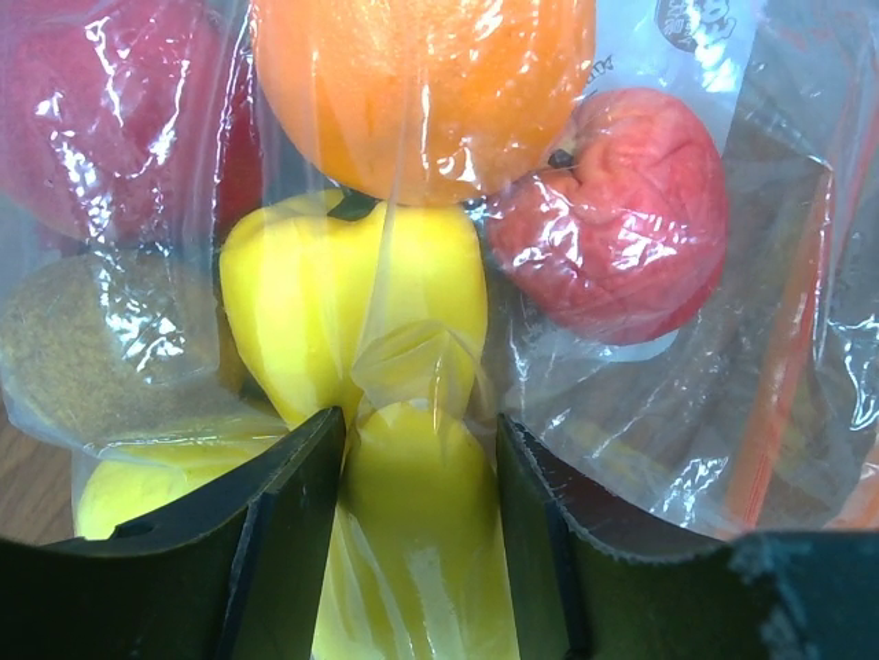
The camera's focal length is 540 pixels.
Prompt: Which is in closer range of the fingertips, the yellow pepper at (346, 310) or the orange ball at (419, 102)?
Response: yellow pepper

Prompt: Right or left: which way to slide the gripper toward the red fruit at (611, 241)?
Response: right

Prompt: How far is it, along the gripper's heading, from the fingertips to the red fruit at (611, 241) in cm? Just the number.
Response: 3.1

